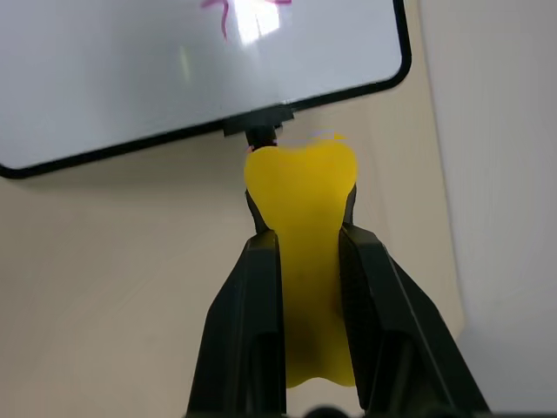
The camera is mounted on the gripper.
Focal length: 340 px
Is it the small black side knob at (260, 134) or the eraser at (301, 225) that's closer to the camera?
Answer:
the eraser
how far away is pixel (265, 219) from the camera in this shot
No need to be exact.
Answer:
~10 cm
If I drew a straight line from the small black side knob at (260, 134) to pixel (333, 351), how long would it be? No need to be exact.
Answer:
~8 cm
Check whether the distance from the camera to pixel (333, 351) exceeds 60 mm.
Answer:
yes
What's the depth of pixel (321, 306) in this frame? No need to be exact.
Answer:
~9 cm
